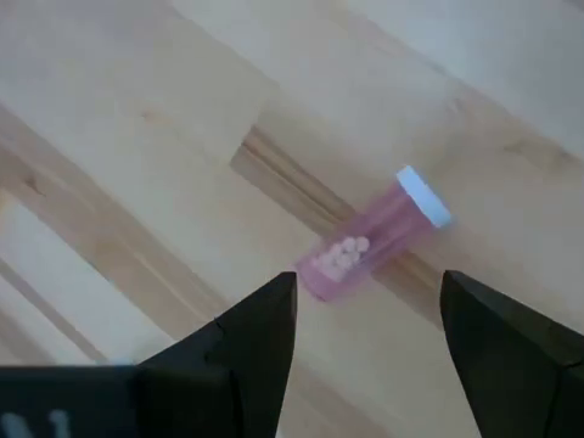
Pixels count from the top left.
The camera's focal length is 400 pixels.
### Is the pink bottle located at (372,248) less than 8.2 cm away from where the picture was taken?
no

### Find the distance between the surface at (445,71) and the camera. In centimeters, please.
15.5 cm

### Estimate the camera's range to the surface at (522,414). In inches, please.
2.5 in

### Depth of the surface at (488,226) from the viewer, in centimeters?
15.3 cm

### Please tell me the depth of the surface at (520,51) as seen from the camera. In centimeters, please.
14.5 cm

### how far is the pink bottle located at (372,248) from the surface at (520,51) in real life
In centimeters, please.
9.8 cm

